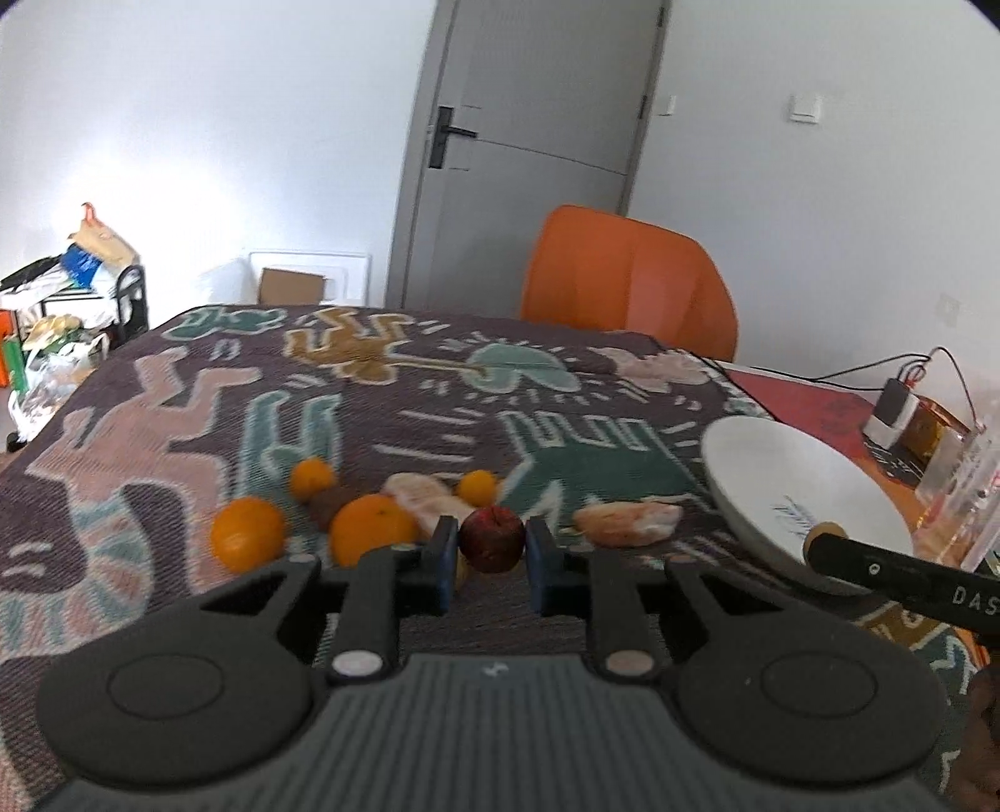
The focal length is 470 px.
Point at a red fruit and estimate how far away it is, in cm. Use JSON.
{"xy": [491, 536], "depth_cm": 13.2}
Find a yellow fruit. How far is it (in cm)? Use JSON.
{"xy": [477, 489], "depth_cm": 26.8}
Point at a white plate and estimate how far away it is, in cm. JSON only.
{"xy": [775, 480], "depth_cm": 34.9}
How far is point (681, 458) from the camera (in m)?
0.367
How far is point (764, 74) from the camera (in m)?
0.904
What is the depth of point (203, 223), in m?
1.364
